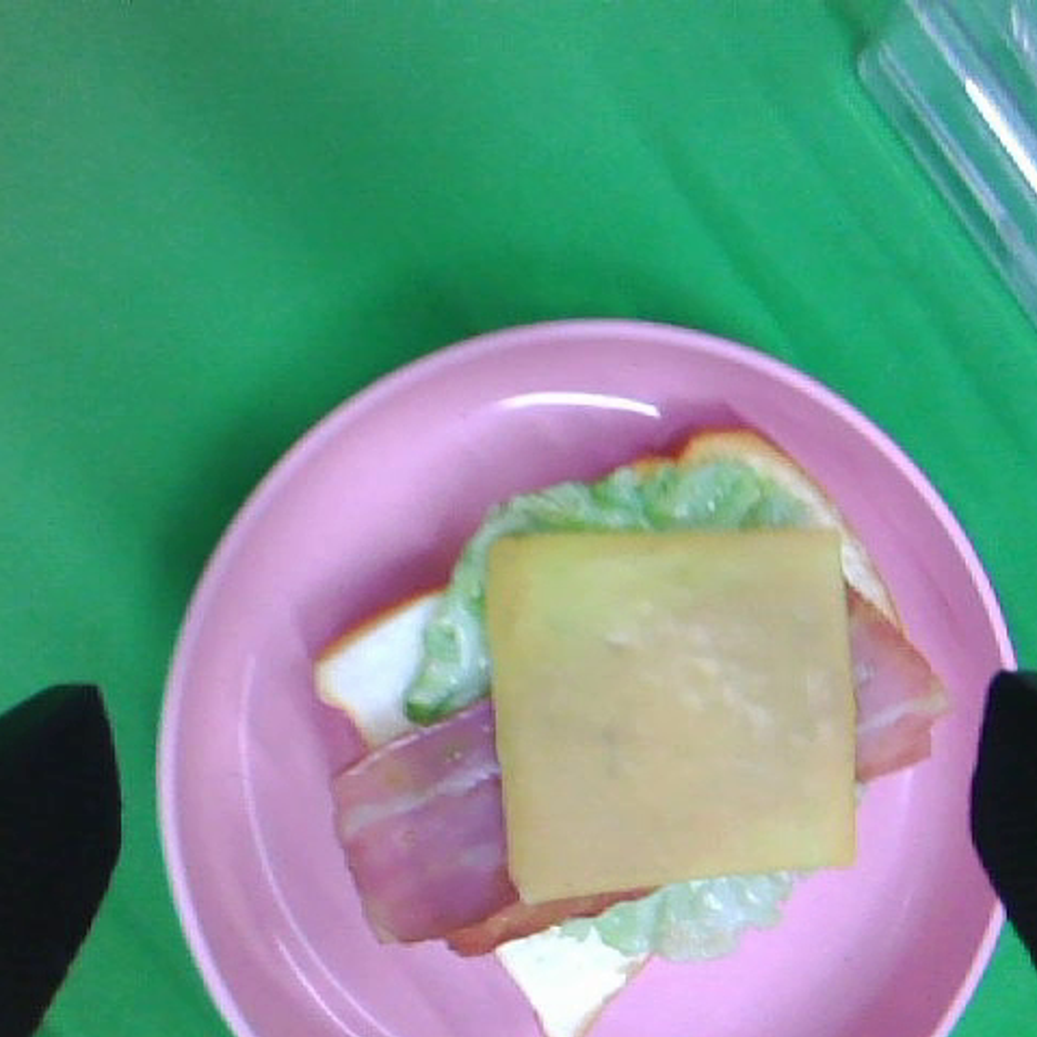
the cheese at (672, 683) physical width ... 3.3 inches
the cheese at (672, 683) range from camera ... 9.6 inches
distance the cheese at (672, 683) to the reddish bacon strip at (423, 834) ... 2.6 inches
